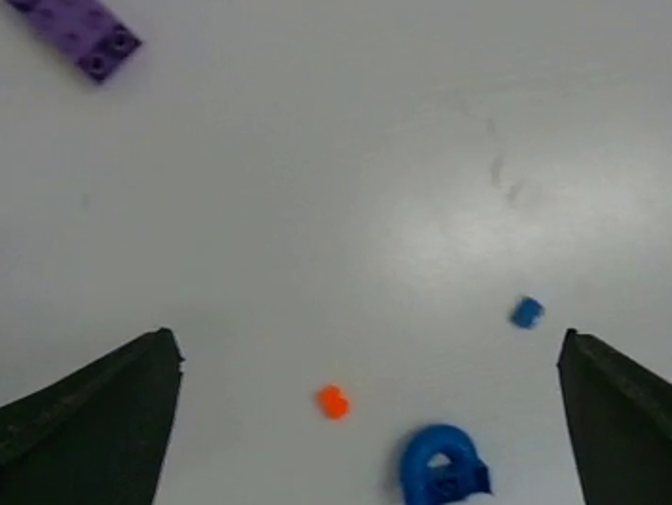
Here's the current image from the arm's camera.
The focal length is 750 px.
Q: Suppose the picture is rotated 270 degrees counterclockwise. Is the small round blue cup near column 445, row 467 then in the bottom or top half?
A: bottom
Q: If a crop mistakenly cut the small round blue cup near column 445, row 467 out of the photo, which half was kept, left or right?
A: left
